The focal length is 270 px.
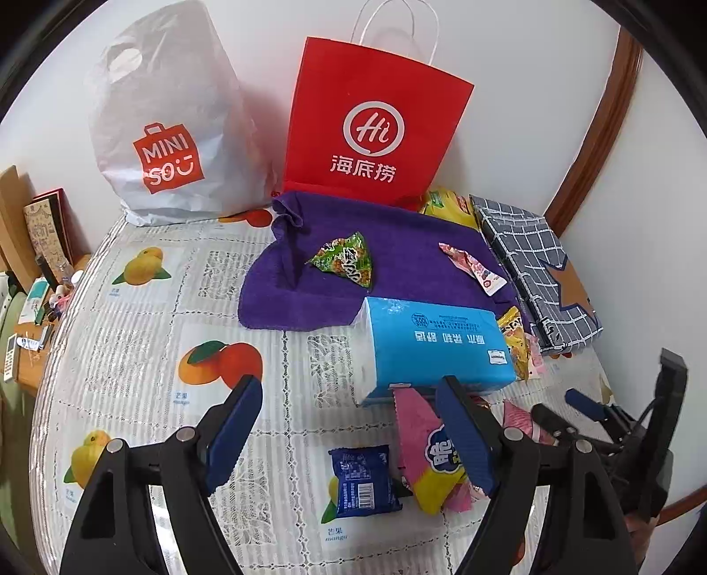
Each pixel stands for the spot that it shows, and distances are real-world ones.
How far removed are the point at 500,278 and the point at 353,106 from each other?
0.32 meters

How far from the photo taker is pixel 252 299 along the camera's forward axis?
254mm

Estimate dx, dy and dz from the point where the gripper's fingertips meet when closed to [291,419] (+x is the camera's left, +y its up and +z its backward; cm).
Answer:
(4.9, -6.2, -8.6)

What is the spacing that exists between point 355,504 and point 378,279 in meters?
0.26

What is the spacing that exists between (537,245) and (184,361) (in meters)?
0.65

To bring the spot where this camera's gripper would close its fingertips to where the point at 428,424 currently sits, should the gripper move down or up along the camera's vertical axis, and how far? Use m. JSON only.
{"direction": "down", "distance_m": 0.052}

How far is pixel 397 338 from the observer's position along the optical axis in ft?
0.73

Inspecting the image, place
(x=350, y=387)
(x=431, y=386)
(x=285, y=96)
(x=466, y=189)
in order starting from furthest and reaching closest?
(x=466, y=189) > (x=285, y=96) > (x=350, y=387) > (x=431, y=386)

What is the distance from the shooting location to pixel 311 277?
1.043 feet

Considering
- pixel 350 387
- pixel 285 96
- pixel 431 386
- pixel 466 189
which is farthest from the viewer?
pixel 466 189

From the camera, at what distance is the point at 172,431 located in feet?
0.59

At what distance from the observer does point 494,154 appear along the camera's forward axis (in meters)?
0.46

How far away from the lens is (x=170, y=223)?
1.073 ft

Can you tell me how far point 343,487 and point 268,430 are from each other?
7.8cm

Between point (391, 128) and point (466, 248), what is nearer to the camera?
point (391, 128)

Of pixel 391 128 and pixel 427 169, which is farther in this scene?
pixel 427 169

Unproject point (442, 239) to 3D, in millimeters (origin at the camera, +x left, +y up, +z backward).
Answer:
(-159, 114, -435)

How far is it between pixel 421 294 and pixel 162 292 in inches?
12.59

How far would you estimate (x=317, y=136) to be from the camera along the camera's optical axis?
315mm

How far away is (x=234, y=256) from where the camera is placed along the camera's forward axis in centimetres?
31.9

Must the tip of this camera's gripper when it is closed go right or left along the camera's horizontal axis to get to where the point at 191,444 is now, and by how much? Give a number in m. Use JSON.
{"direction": "left", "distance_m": 0.047}

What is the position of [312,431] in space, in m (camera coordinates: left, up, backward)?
(0.031, -0.107, -0.214)

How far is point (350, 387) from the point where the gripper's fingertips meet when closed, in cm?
12.6

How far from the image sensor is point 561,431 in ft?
0.50

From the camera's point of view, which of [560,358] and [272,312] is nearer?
[272,312]

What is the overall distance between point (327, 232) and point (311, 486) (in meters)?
0.32

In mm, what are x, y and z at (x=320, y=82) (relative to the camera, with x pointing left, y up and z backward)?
(35, 279, -251)
